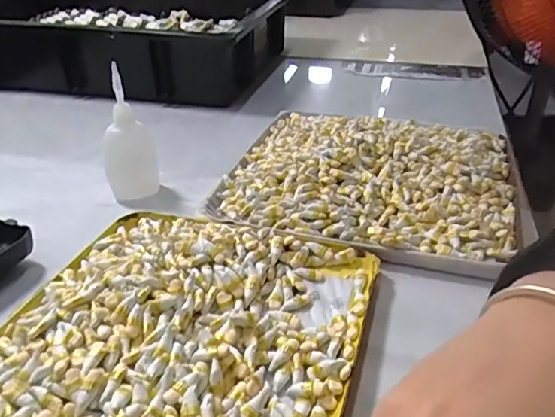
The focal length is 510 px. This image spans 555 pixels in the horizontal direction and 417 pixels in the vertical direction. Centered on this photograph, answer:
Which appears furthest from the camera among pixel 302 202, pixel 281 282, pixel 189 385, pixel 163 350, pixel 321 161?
pixel 321 161

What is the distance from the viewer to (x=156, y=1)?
817 millimetres

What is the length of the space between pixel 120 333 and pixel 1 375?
0.061 metres

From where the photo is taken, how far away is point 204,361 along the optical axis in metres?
0.265

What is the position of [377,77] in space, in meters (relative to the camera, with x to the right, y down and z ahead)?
(0.138, -0.181, 0.713)

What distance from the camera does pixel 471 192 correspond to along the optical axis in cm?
41.0

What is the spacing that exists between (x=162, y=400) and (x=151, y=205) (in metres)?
0.224

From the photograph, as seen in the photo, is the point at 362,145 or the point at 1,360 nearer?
the point at 1,360

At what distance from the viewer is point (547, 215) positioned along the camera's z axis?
5.798ft

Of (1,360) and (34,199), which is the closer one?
(1,360)

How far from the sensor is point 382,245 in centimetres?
35.7

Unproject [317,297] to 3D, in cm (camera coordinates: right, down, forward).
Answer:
(2.6, 5.7, 32.8)

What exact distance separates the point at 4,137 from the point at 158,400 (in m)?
0.429

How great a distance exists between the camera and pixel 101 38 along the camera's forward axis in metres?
0.592

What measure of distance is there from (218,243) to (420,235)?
0.473ft

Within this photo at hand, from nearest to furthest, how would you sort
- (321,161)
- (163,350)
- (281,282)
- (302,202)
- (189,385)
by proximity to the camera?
(189,385) < (163,350) < (281,282) < (302,202) < (321,161)

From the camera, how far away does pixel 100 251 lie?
0.357 metres

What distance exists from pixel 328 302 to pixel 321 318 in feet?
0.049

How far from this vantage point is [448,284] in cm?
34.3

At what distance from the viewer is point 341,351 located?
0.284m

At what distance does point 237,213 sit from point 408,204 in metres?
0.136

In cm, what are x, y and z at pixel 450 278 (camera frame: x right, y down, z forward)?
(11.6, 4.7, 34.7)

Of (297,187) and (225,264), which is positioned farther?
(297,187)
